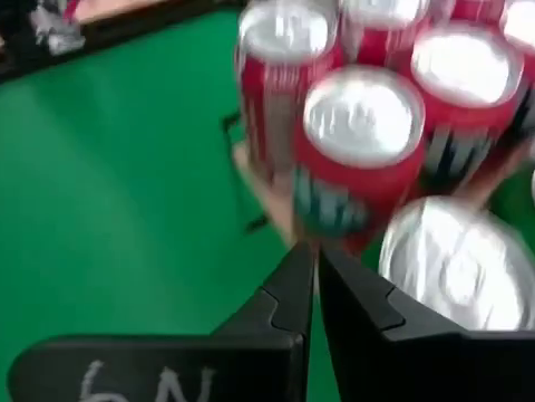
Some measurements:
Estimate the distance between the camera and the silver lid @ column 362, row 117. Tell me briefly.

Its depth is about 16.2 centimetres.

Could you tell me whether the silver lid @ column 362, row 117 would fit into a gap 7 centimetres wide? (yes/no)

Yes.

